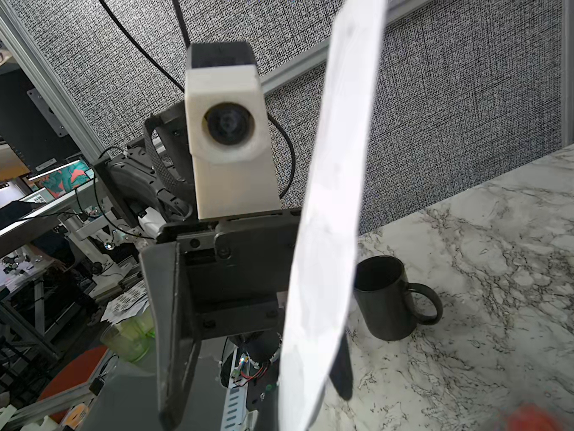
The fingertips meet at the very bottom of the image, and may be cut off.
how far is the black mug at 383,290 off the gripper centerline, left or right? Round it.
Right: 14 cm
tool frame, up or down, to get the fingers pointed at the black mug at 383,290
Down
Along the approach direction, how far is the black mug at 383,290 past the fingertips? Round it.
28 cm
